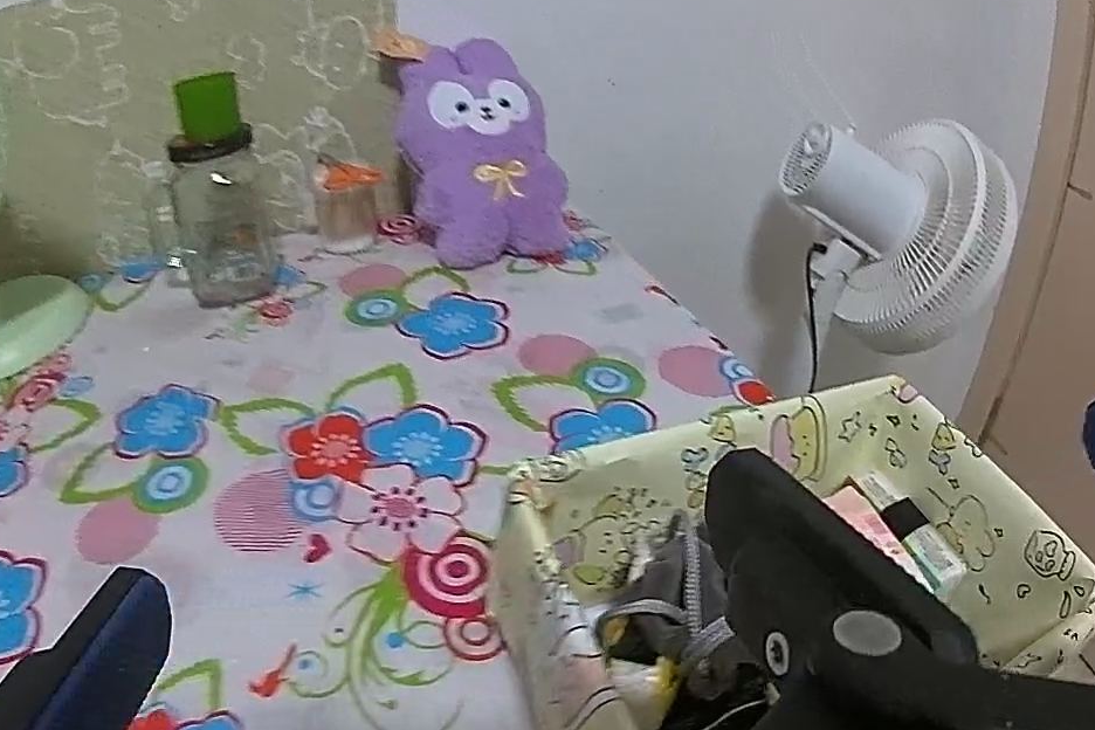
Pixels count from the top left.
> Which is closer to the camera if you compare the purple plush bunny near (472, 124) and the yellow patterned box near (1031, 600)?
the yellow patterned box
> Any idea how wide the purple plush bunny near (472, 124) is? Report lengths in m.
0.118 m
